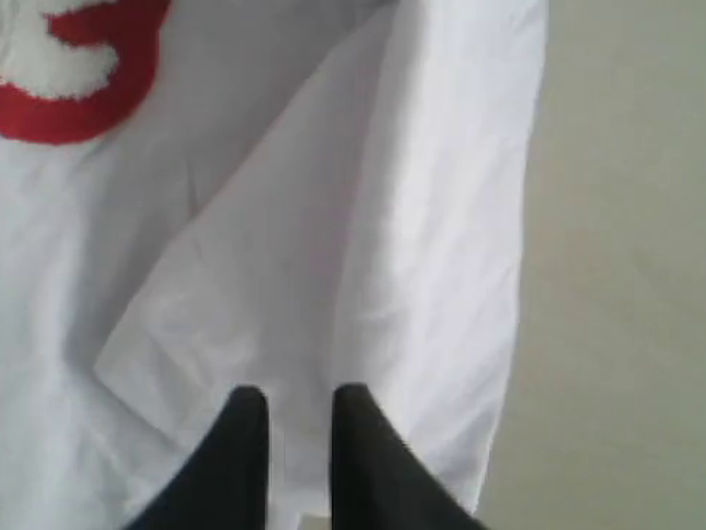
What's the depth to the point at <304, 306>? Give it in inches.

That's 7.8 inches.

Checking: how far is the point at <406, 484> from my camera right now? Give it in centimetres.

The point at <406, 484> sits about 8.7 centimetres away.

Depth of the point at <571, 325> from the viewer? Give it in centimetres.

Depth: 21.0 centimetres.

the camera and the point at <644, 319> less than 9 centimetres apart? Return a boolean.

False

